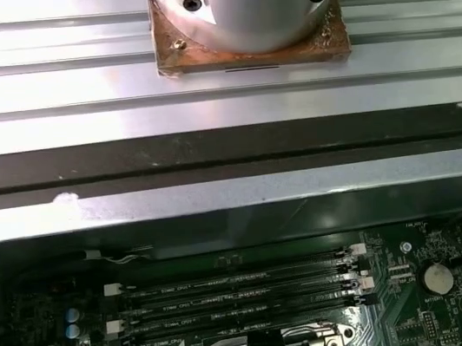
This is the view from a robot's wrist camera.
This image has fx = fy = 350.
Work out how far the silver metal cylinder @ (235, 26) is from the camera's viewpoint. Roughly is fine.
Around 0.25 meters.
